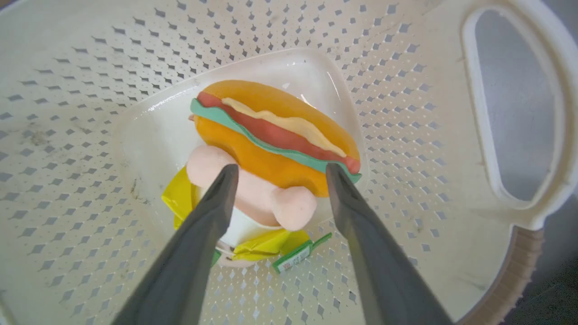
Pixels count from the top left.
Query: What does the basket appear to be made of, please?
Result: Hard plastic
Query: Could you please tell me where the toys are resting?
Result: They are resting at the bottom of a white basket with many small holes in its sides.
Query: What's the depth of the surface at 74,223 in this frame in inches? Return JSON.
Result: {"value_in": 7.0}
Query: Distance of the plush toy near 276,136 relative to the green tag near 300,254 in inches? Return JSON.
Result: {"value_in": 4.6}
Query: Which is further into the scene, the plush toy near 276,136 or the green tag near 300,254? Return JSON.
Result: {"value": "green tag"}
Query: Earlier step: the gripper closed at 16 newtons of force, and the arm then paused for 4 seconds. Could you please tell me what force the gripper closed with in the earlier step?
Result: The gripper closed with a force of 16 newtons.
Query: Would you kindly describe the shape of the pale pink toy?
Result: It is shaped like a bone, with rounded knobs at the ends.
